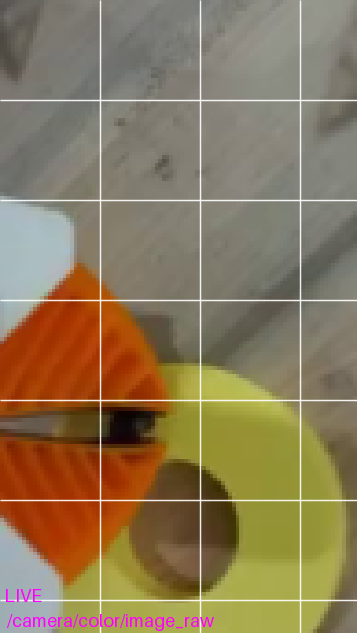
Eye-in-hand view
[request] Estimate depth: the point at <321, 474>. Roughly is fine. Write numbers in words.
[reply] Seven inches
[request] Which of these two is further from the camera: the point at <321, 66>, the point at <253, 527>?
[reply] The point at <321, 66>
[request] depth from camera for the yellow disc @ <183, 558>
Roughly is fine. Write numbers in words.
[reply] Eight inches
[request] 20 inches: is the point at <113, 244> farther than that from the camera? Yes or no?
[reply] No
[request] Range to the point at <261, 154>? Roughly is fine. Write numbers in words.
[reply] Nine inches
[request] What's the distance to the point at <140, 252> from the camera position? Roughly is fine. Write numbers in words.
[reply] Nine inches
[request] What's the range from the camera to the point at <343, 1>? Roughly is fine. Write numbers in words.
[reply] Nine inches
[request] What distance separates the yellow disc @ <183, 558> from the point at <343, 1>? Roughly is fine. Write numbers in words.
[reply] Seven inches
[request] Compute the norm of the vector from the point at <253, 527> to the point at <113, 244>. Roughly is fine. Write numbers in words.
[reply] Four inches
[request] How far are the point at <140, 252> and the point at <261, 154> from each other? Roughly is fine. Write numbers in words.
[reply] Two inches
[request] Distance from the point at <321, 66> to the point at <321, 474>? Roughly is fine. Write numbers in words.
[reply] Five inches
